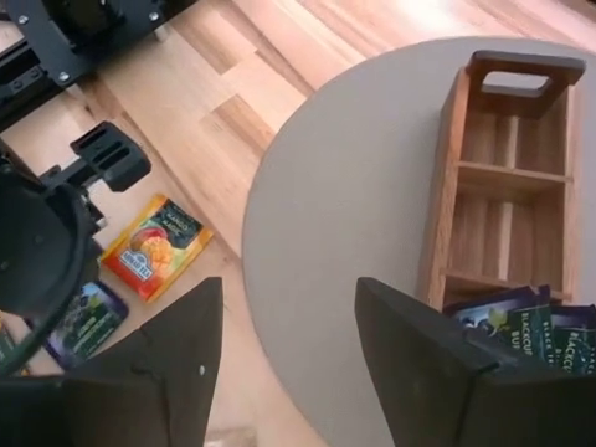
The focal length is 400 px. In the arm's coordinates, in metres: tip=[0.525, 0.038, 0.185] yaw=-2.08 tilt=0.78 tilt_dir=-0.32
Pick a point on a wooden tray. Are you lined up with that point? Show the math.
Wooden tray: at (508, 174)
Spot straight below the gripper: (319, 356)
Gap right in the picture ~ 0.131 m
Gap up in the picture ~ 0.108 m
Picture right, in the arm's axes = (cos(yaw), sin(yaw)) = (cos(-2.08), sin(-2.08)) = (-0.487, -0.873)
Picture up, in the arm's axes = (-sin(yaw), cos(yaw)) = (0.873, -0.487)
Move = gap right * picture right + gap up * picture up = 0.131 * (-0.487, -0.873) + 0.108 * (0.873, -0.487) = (0.030, -0.167) m
Goal = tip + move = (0.525, 0.038) + (0.030, -0.167) = (0.555, -0.129) m
Length of the move = sqrt(0.030**2 + (-0.167)**2) = 0.170 m
Lined up (within 0.02 m)? 0.170 >= 0.02, so no
